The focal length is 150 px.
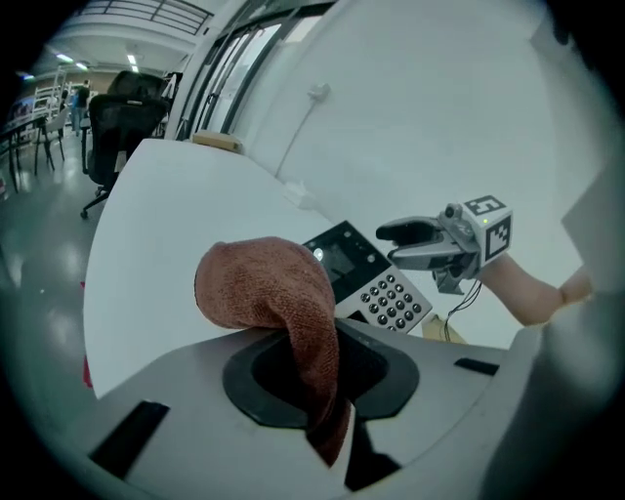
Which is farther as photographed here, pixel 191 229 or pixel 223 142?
pixel 223 142

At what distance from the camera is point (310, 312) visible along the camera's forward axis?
0.248ft

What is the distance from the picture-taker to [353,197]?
1.964ft

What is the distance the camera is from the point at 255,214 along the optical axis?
336 millimetres

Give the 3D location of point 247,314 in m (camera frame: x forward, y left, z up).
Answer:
(0.085, 0.043, -0.044)

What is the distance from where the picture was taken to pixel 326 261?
179 mm

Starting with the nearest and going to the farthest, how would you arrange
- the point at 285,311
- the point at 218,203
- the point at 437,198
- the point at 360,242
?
the point at 285,311 → the point at 360,242 → the point at 218,203 → the point at 437,198

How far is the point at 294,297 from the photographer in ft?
0.26

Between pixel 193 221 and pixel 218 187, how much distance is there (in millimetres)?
186

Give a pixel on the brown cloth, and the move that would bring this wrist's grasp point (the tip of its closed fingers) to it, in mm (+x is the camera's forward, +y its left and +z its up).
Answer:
(270,294), offset (-29, 33, 26)

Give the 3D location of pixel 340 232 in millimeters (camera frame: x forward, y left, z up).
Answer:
(200, -36, 20)

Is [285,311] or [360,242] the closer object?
[285,311]

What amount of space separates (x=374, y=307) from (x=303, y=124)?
0.87 meters

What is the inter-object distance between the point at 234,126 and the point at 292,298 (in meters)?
2.15

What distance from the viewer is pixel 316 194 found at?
2.220 feet

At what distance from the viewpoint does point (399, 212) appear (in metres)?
0.52

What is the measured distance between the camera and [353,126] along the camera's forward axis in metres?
0.54

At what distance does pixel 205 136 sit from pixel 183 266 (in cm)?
96.5
